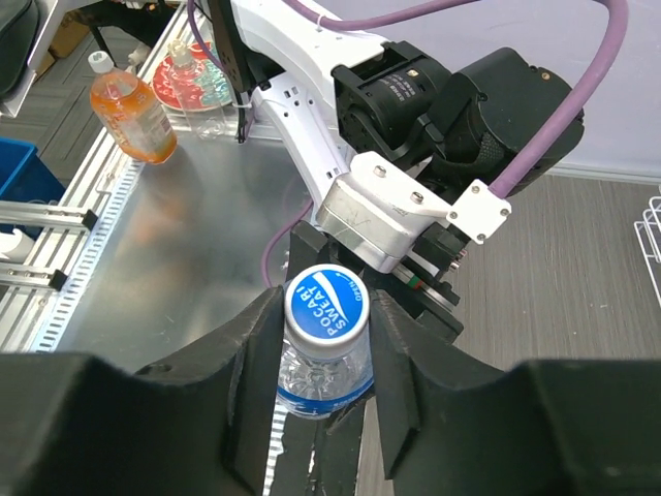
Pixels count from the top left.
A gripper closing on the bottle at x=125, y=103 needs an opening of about 9.5 cm.
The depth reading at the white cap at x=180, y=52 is 64.3 cm.
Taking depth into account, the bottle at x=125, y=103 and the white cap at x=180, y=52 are 12.1 cm apart.
